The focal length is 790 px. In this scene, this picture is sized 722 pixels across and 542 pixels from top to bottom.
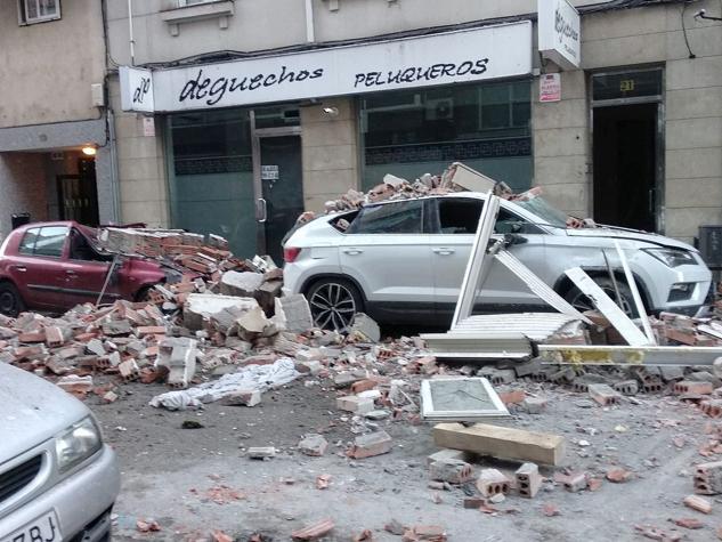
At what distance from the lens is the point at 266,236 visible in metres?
14.5

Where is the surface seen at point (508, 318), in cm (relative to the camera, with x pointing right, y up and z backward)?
(137, -44, -735)

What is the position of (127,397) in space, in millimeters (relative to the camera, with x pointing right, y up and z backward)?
(-1935, -1048, -6548)

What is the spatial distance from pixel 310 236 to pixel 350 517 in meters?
5.49

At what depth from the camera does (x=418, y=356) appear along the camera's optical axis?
724 centimetres

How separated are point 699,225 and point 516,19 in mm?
3999

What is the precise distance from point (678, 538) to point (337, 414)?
272 cm

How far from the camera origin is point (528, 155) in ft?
40.0

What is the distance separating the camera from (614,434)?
5.36m

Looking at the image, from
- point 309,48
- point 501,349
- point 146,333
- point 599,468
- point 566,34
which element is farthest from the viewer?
point 309,48

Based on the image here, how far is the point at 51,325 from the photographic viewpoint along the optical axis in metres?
8.57

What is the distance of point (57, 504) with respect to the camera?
10.1 ft

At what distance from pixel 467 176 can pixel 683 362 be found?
4.13m

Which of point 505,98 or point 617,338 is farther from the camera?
point 505,98

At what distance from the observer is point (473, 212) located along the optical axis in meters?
8.80

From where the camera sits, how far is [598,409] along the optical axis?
19.4 feet

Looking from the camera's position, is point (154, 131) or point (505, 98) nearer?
point (505, 98)

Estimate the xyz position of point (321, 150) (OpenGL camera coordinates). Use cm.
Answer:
(-69, 208, -1359)

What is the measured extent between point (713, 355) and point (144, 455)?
4.40 meters

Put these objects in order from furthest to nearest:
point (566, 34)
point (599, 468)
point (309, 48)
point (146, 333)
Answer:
1. point (309, 48)
2. point (566, 34)
3. point (146, 333)
4. point (599, 468)

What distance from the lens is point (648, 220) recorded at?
12419 millimetres

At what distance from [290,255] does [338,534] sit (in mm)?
5682

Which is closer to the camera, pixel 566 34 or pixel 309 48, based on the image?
pixel 566 34
